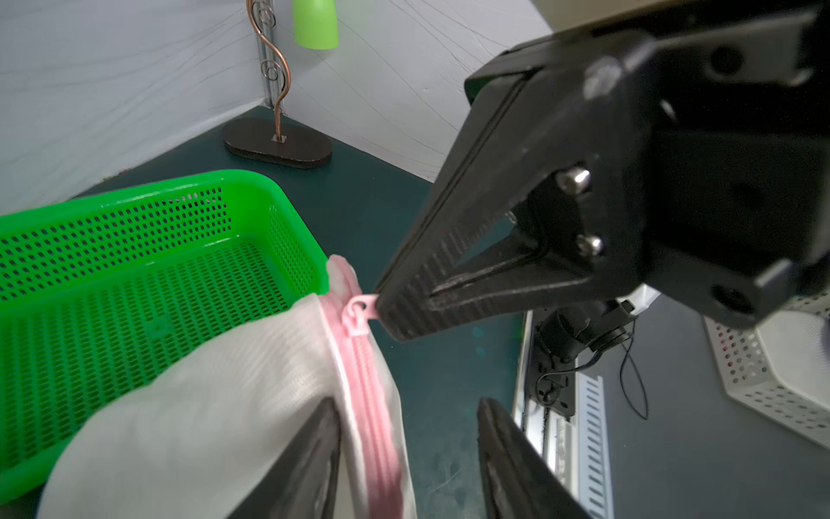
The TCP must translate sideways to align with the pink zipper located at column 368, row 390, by 1.2 cm to the left.
